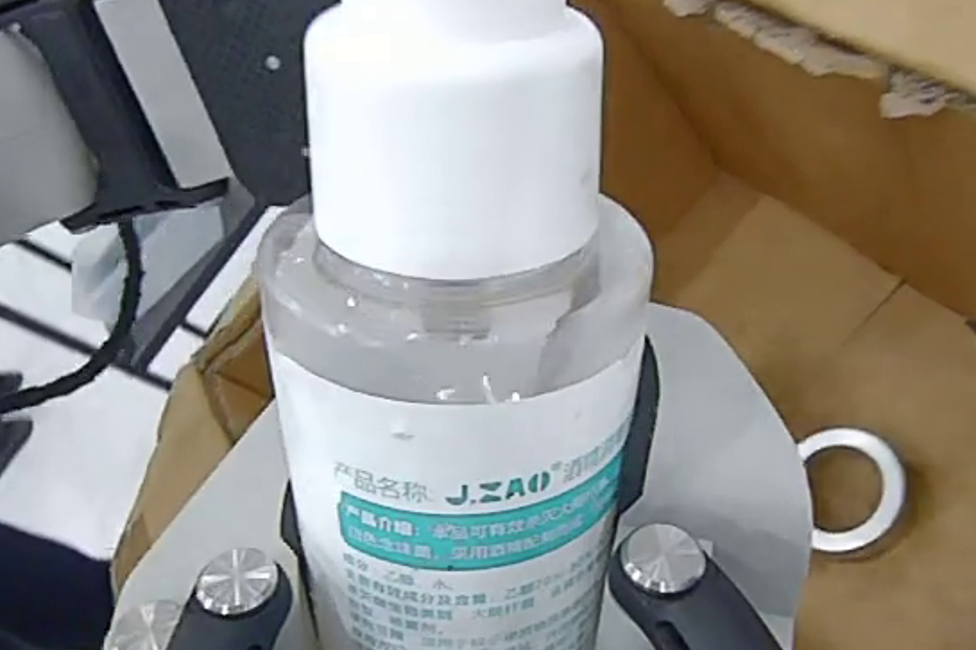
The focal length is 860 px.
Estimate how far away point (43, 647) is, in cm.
86.9
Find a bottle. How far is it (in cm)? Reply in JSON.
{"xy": [452, 289], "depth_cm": 7.4}
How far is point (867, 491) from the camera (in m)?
0.333
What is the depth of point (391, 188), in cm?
7.0
